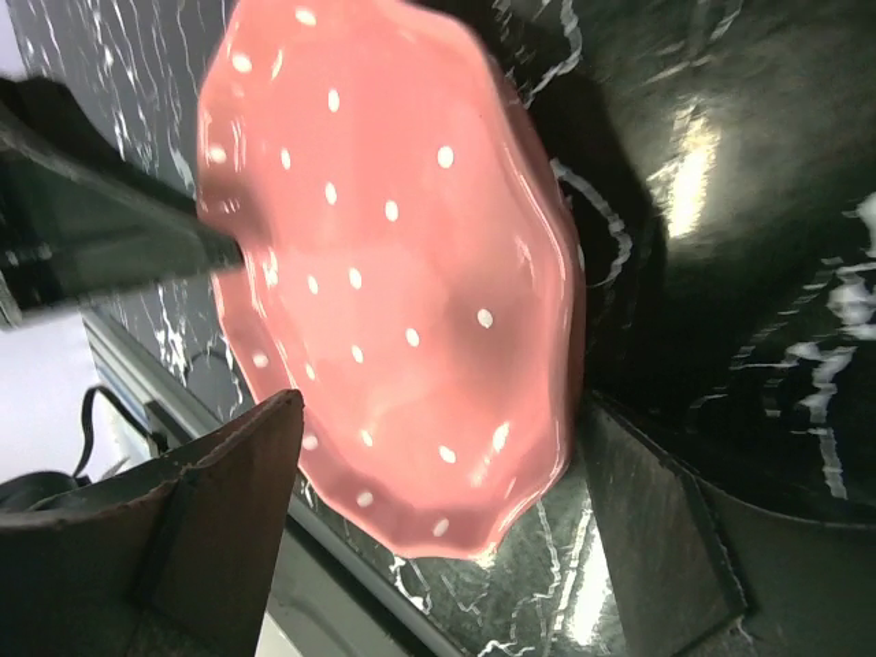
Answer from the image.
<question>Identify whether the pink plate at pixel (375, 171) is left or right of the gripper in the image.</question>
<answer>Left, I think.</answer>
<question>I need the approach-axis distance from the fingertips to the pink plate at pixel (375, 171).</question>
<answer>Something like 6.7 cm.</answer>
